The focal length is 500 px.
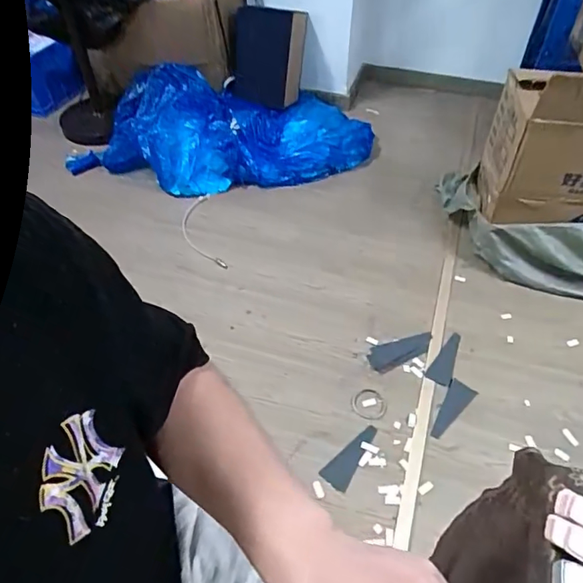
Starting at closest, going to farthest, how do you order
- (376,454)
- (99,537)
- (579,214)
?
(99,537) < (376,454) < (579,214)

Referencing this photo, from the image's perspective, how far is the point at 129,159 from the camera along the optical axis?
184.0 cm

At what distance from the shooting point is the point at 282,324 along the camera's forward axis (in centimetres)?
147.3

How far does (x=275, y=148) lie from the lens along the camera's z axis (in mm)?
1923

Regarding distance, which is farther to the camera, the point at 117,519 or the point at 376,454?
the point at 376,454

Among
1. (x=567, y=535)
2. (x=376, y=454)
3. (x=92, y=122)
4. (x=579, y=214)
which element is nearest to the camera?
(x=567, y=535)

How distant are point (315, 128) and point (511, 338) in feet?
3.550

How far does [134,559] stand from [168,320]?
0.752 ft

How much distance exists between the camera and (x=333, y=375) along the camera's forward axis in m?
1.375

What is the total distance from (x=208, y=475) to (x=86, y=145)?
1823 millimetres

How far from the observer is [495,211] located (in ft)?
5.120

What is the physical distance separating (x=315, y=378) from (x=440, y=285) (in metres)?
0.516

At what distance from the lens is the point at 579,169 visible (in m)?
1.341

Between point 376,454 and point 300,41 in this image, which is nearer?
point 376,454

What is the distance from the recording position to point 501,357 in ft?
4.575

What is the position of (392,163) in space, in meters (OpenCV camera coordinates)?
(0.382, -0.483, 1.867)

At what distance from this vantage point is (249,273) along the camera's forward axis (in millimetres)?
1586

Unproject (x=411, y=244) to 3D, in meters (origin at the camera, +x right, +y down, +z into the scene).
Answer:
(0.418, -0.164, 1.727)

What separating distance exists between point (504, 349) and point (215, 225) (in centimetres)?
98.6

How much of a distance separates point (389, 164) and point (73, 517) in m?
1.766

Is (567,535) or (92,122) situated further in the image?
(92,122)

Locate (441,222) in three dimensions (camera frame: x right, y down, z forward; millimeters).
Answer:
(513, -234, 1693)

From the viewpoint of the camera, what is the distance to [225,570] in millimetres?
451
